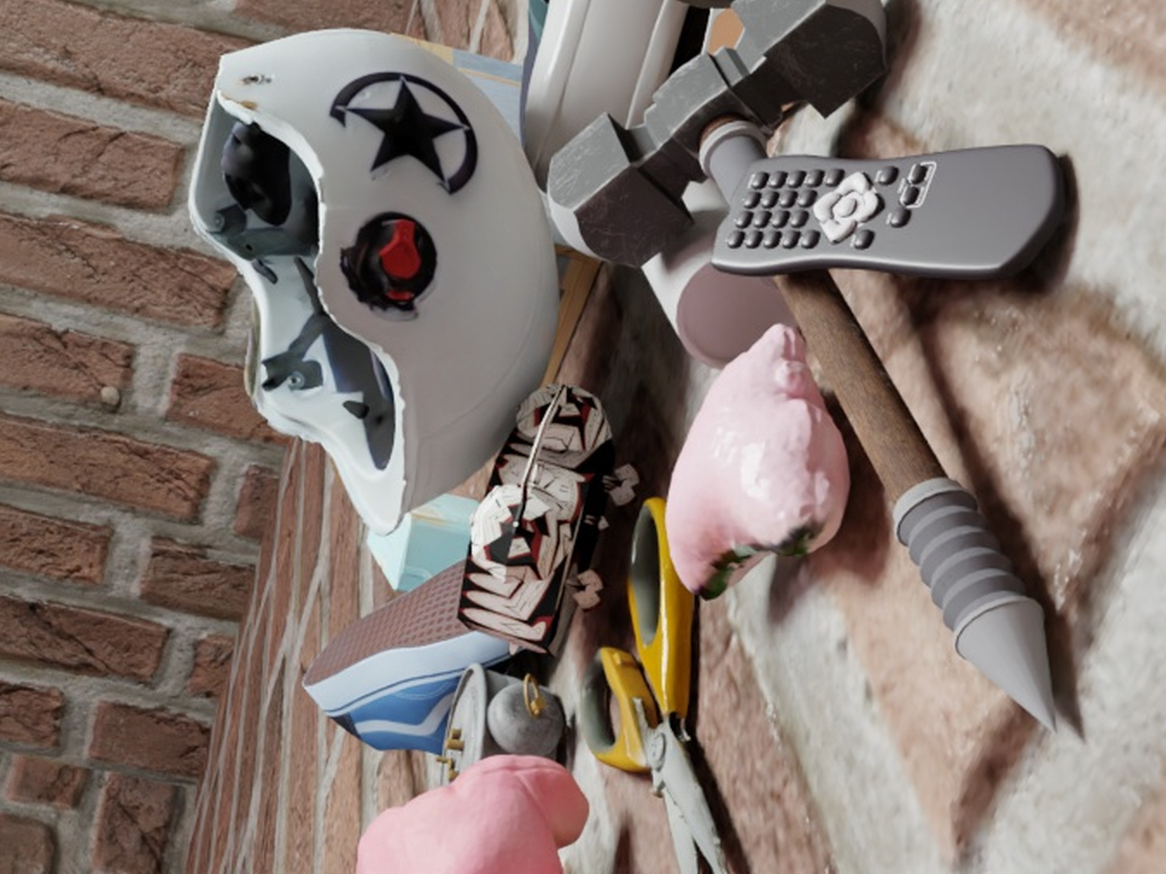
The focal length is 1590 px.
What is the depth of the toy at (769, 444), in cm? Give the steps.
Edges: (795, 328), (696, 594)
Actual span ≈ 10.3 cm
Span in the image = √((795 - 696)² + (594 - 328)²) = 284 px
Depth = focal length · actual span / span in the image = 1590 · 10.3 / 284 = 57.7 cm
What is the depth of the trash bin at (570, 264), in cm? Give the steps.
Edges: (429, 41), (559, 381)
Actual span ≈ 25.3 cm
Span in the image = √((559 - 429)² + (381 - 41)²) = 364 px
Depth = focal length · actual span / span in the image = 1590 · 25.3 / 364 = 110.5 cm
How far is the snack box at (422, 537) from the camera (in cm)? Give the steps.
Edges: (372, 558), (479, 502)
Actual span ≈ 8.3 cm
Span in the image = √((479 - 372)² + (558 - 502)²) = 121 px
Depth = focal length · actual span / span in the image = 1590 · 8.3 / 121 = 109.1 cm
